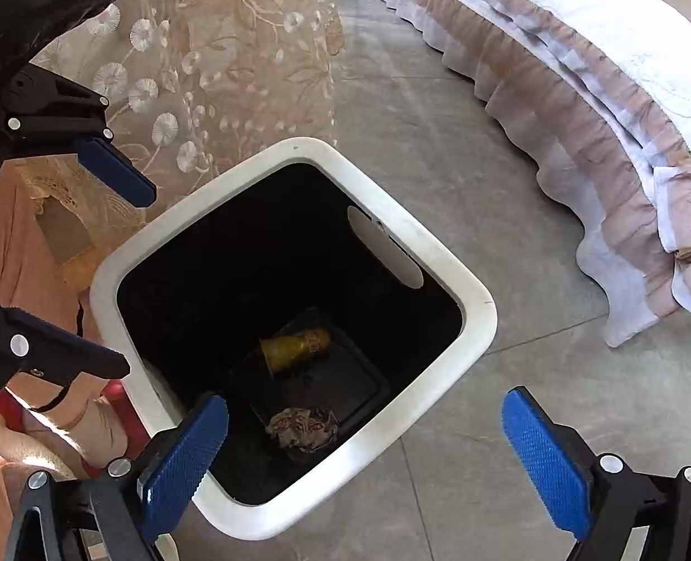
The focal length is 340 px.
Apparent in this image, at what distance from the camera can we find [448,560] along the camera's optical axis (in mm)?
336

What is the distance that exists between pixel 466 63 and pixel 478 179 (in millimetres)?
403

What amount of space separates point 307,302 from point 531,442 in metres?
0.389

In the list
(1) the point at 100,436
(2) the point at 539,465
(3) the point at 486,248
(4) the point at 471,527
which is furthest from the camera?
(3) the point at 486,248

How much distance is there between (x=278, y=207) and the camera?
10.73 inches

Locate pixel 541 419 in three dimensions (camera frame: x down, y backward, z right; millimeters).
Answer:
(39, -80, 56)

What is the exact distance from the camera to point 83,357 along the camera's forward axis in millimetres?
87

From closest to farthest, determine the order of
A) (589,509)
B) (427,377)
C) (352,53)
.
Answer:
(589,509), (427,377), (352,53)

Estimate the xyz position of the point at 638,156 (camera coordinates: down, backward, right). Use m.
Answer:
(-0.188, -0.330, 0.413)

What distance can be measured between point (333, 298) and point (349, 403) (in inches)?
5.39

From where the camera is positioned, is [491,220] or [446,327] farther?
[491,220]

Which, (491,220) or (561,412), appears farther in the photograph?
(491,220)

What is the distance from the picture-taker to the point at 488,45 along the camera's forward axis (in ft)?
2.011

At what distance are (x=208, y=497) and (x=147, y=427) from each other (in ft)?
0.165

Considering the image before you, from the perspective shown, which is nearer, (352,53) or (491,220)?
(491,220)

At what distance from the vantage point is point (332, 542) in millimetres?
351

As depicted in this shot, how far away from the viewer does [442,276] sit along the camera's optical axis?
0.652 ft

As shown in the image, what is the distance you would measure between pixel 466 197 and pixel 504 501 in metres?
0.522

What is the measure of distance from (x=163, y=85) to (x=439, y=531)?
22.00 inches

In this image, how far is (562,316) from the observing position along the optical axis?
495 mm

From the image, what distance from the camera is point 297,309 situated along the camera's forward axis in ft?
1.493

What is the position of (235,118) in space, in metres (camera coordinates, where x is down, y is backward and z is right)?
(-0.184, -0.343, -0.125)

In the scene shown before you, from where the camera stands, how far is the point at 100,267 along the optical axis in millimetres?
191
